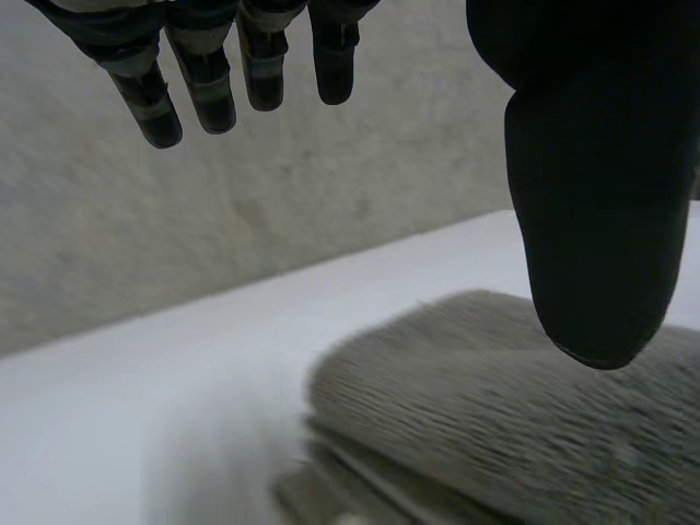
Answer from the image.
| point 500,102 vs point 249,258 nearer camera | Point 249,258. |
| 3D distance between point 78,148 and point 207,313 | 253 millimeters. |
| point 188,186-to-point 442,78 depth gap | 144 millimeters. |
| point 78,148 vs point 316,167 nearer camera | Point 78,148. |
